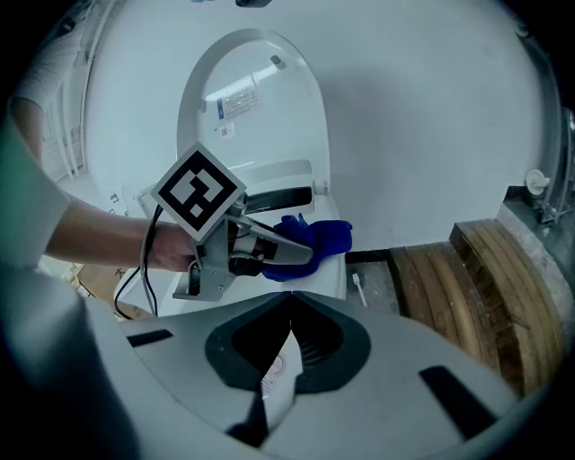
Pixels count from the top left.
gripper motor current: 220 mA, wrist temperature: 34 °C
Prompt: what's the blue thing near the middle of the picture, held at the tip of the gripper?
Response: a blue cloth

Prompt: How far away from the viewer does the toilet near [269, 180] sit? Use a full sentence.
Response: The distance from the camera to the toilet near [269, 180] comes out to 38.3 cm.

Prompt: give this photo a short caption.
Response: a hand-held gripper with a square marker holds a blue cloth over a white toilet.

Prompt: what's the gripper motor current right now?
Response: 220 mA

Prompt: Estimate the camera's range to the point at [332, 247]. Use a full sentence.
Response: From the lens, the point at [332, 247] is about 18.0 cm away.

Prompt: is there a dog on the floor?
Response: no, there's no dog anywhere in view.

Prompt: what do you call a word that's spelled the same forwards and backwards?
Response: it's called a palindrome, like 'level'.

